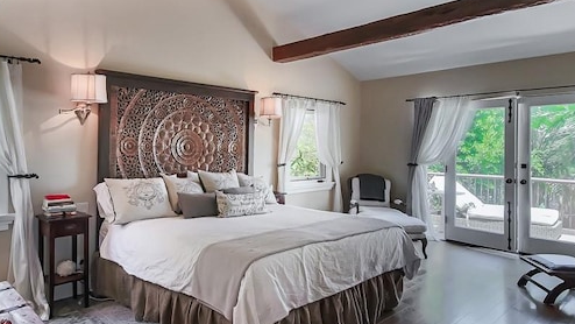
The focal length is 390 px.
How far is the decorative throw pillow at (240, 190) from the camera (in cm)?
378.7
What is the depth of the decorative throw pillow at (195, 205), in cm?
344.1
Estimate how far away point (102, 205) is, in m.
3.348
